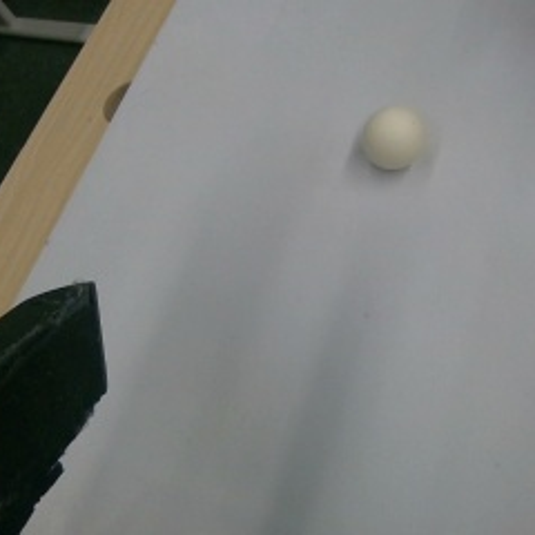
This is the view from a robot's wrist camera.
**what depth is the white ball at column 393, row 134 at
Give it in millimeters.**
about 299 mm

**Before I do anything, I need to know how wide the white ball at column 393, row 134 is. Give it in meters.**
about 0.041 m

